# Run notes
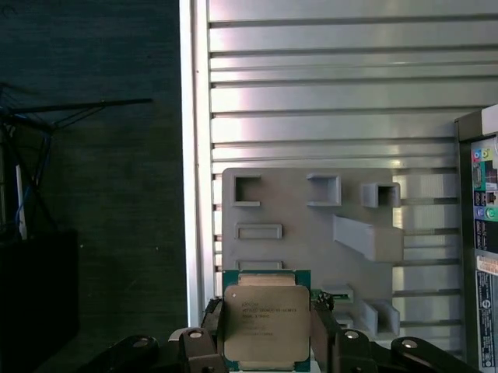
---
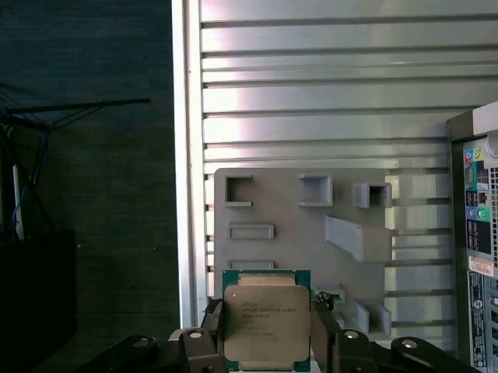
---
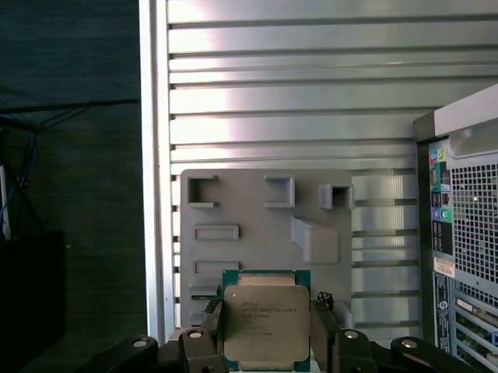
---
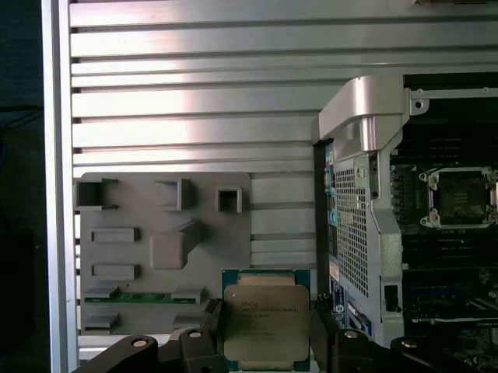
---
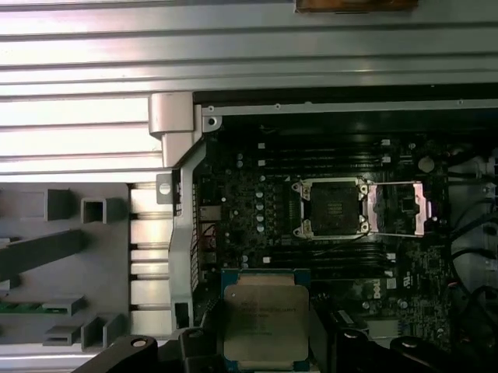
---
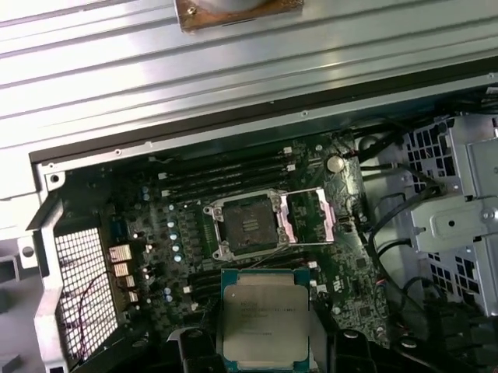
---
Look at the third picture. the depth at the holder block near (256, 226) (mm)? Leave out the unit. 391
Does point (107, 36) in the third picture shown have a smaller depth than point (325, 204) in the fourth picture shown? No
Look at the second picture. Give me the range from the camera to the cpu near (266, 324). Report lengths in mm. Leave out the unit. 153
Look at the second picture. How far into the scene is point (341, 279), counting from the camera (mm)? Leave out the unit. 392
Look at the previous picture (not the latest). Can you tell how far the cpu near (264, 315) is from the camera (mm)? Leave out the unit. 153
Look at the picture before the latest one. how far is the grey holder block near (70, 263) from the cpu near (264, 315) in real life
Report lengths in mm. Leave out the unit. 340
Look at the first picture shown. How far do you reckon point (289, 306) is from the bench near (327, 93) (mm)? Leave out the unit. 317
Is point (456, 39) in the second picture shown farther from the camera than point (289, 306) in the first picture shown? Yes
